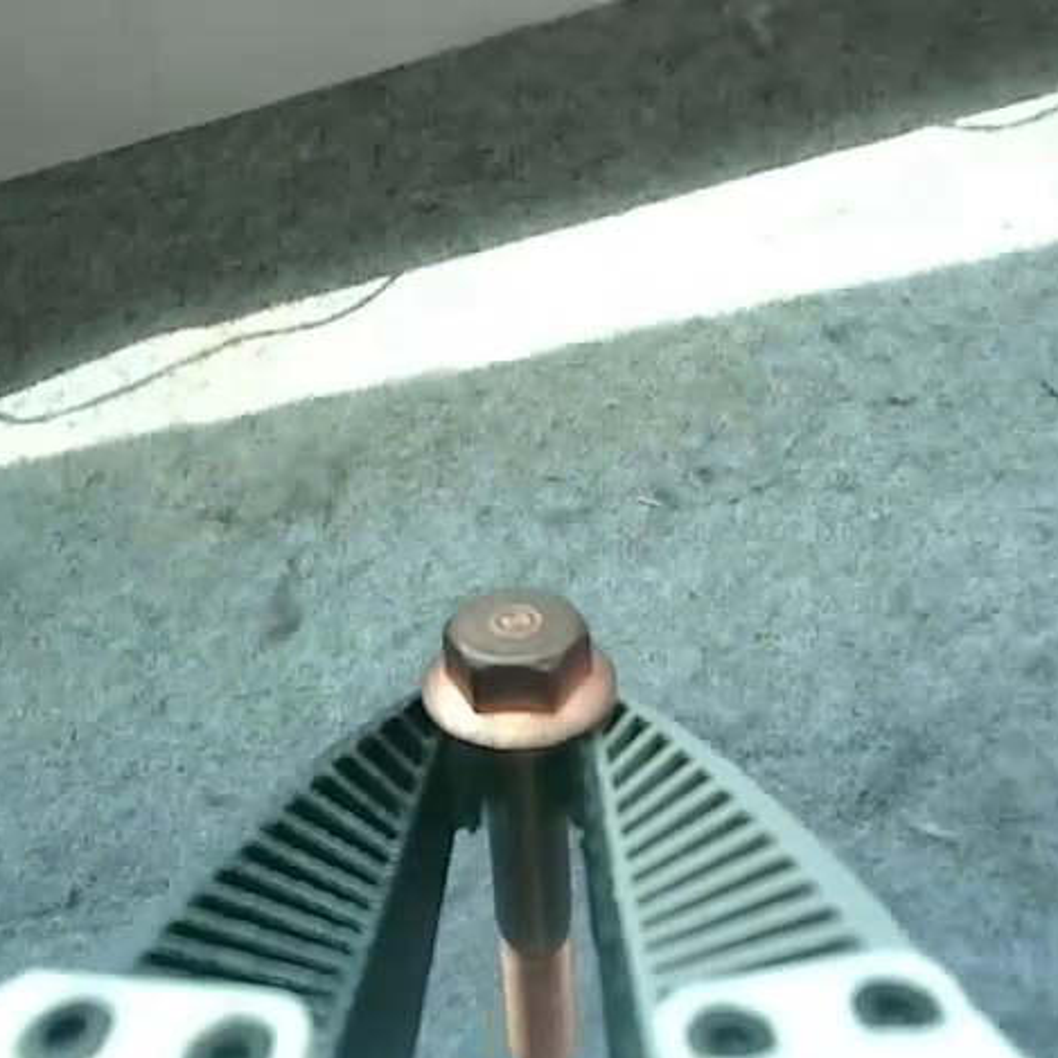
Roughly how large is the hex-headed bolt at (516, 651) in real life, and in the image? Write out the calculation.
Actual span ≈ 1.5 cm
Edge pixels: (445, 651), (592, 651)
Apparent span = 592 - 445 = 147 px
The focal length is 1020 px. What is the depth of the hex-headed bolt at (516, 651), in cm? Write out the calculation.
Depth = focal length × actual span / apparent span = 1020 × 1.5 / 147 = 10.4 cm
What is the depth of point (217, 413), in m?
0.345
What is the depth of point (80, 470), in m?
0.346
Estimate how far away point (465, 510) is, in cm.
31.1
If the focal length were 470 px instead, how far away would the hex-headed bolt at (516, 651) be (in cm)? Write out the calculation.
Depth = focal length × actual span / apparent span = 470 × 1.5 / 147 = 4.8 cm
